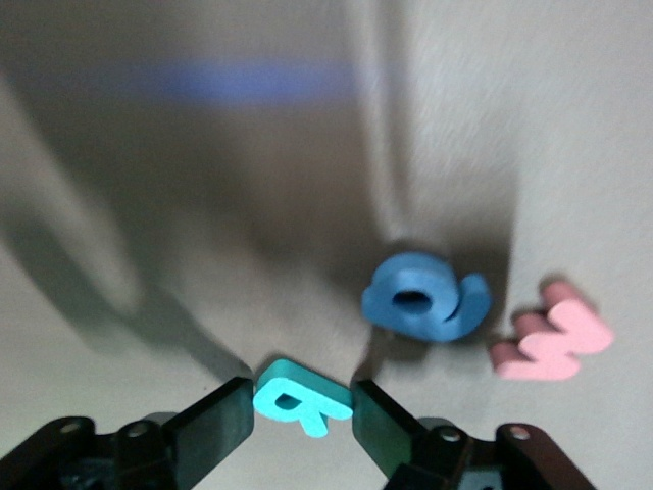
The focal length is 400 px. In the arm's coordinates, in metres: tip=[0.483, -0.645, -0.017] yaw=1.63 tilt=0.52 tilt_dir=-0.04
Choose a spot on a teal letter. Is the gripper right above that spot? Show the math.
Teal letter: pixel (301, 397)
Where the gripper would land: (304, 398)
Offset right in the image ≈ 0.001 m
Offset up in the image ≈ 0.025 m
Image right, in the arm's axes = (cos(yaw), sin(yaw)) = (cos(1.63), sin(1.63)) = (-0.059, 0.998)
Image up, in the arm's axes = (-sin(yaw), cos(yaw)) = (-0.998, -0.059)
Move = offset right × image right + offset up × image up = 0.001 × (-0.059, 0.998) + 0.025 × (-0.998, -0.059) = (-0.025, 0.000) m
New position = tip + move = (0.483, -0.645) + (-0.025, 0.000) = (0.458, -0.645) m
Distance to move = √((-0.025)² + 0.000²) = 0.025 m
Lined up (within 0.02 m)? 0.025 ≥ 0.02, so no
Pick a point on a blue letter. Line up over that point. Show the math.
Blue letter: pixel (425, 299)
Where the gripper would land: (304, 398)
Offset right in the image ≈ 0.039 m
Offset up in the image ≈ 0.069 m
Image right, in the arm's axes = (cos(yaw), sin(yaw)) = (cos(1.63), sin(1.63)) = (-0.059, 0.998)
Image up, in the arm's axes = (-sin(yaw), cos(yaw)) = (-0.998, -0.059)
Move = offset right × image right + offset up × image up = 0.039 × (-0.059, 0.998) + 0.069 × (-0.998, -0.059) = (-0.071, 0.035) m
New position = tip + move = (0.483, -0.645) + (-0.071, 0.035) = (0.412, -0.610) m
Distance to move = √((-0.071)² + 0.035²) = 0.079 m
Lined up already (within 0.02 m)? 0.079 ≥ 0.02, so no
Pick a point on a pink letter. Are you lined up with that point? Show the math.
Pink letter: pixel (551, 340)
Where the gripper would land: (304, 398)
Offset right in the image ≈ 0.076 m
Offset up in the image ≈ 0.057 m
Image right, in the arm's axes = (cos(yaw), sin(yaw)) = (cos(1.63), sin(1.63)) = (-0.059, 0.998)
Image up, in the arm's axes = (-sin(yaw), cos(yaw)) = (-0.998, -0.059)
Move = offset right × image right + offset up × image up = 0.076 × (-0.059, 0.998) + 0.057 × (-0.998, -0.059) = (-0.061, 0.072) m
New position = tip + move = (0.483, -0.645) + (-0.061, 0.072) = (0.422, -0.573) m
Distance to move = √((-0.061)² + 0.072²) = 0.094 m
Lined up (within 0.02 m)? 0.094 ≥ 0.02, so no
